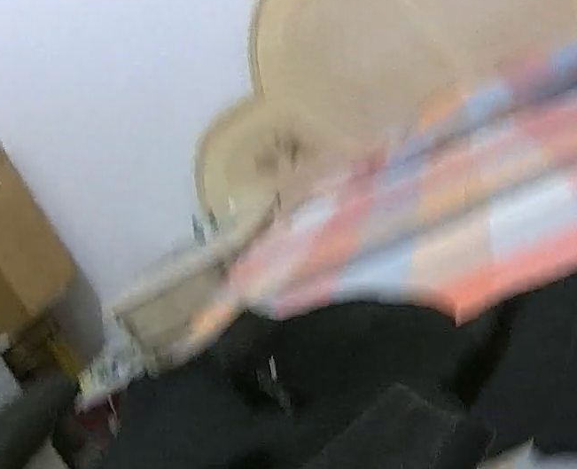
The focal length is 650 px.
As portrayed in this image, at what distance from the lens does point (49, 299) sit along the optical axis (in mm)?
1819

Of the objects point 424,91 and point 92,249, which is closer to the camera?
point 424,91

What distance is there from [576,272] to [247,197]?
56.53 inches

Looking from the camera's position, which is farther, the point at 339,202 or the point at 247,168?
the point at 247,168

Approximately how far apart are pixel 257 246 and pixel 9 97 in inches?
40.66

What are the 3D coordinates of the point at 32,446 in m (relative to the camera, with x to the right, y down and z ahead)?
(-0.522, 0.392, 1.195)

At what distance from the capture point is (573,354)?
1.225ft

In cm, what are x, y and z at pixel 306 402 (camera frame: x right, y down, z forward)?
(1.2, 12.0, 46.3)

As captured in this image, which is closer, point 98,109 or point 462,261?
point 462,261

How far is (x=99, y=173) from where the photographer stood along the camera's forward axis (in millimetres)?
1919

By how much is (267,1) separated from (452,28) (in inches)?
19.02

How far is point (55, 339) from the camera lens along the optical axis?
1.918 meters

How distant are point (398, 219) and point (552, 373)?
61.2cm

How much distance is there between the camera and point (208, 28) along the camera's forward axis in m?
1.730

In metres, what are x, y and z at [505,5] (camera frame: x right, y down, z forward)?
(0.528, -0.605, 1.569)

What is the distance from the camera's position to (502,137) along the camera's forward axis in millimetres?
1152

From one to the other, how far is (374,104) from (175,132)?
55.7 centimetres

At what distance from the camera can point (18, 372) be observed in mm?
1828

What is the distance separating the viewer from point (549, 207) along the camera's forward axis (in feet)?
2.241

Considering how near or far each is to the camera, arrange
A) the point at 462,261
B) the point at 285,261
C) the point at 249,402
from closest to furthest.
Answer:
the point at 249,402 → the point at 462,261 → the point at 285,261

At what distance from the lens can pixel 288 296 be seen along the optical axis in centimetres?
92.7

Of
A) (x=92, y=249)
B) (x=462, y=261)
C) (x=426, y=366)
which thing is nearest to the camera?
(x=426, y=366)

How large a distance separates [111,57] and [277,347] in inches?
59.58
